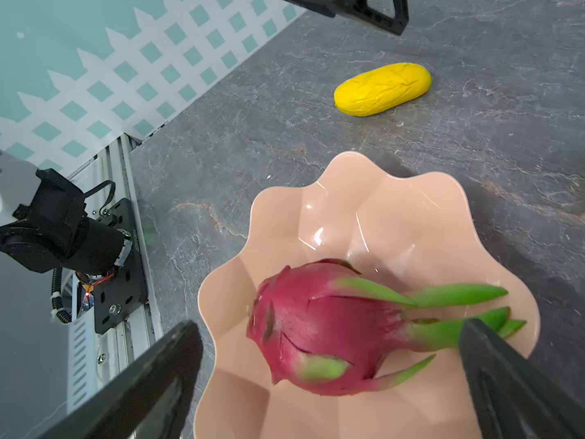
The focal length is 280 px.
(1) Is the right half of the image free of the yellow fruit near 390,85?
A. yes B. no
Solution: B
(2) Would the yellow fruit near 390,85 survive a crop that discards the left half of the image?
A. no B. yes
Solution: B
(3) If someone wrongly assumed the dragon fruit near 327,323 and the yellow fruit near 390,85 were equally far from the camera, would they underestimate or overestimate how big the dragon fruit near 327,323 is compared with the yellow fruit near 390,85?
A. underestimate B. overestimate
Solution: B
